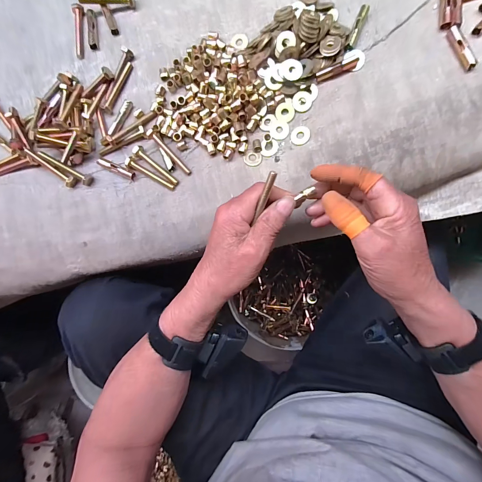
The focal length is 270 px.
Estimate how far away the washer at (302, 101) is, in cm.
30.5
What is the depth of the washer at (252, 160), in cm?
31.2
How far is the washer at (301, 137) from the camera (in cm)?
30.5
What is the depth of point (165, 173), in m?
0.32
